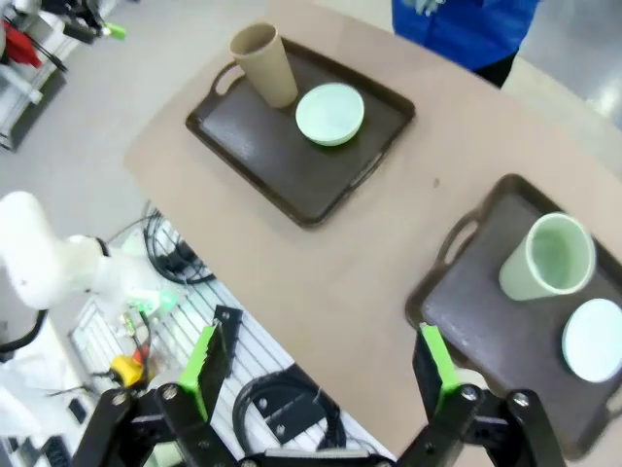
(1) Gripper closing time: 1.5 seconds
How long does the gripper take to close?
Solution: 1.5 seconds
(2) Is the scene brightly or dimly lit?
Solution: The scene is brightly lit.
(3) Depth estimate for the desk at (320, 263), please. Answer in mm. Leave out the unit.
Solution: 554
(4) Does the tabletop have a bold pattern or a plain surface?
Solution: The tabletop has a mostly plain, smooth beige surface.
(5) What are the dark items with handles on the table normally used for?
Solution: They are trays, normally used for carrying food, drinks or dishes.
